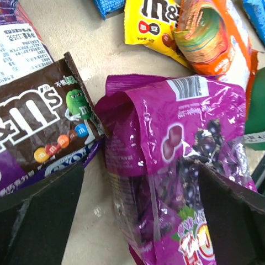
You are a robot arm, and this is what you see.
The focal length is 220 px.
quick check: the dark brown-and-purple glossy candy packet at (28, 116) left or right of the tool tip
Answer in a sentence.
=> Aligning the TCP with the dark brown-and-purple glossy candy packet at (28, 116) requires a shift to the left.
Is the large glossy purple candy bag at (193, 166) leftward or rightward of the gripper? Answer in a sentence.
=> In this image, the large glossy purple candy bag at (193, 166) sits on the gripper's right.
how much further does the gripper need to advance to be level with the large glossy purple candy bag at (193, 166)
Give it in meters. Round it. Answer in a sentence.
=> Projected onto the approach axis, the distance from the fingertips to the large glossy purple candy bag at (193, 166) comes to 0.02 meters.
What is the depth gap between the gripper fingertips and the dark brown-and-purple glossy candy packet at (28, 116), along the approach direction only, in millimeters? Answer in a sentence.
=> The approach depth from the fingertips to the dark brown-and-purple glossy candy packet at (28, 116) is about 12 millimeters.
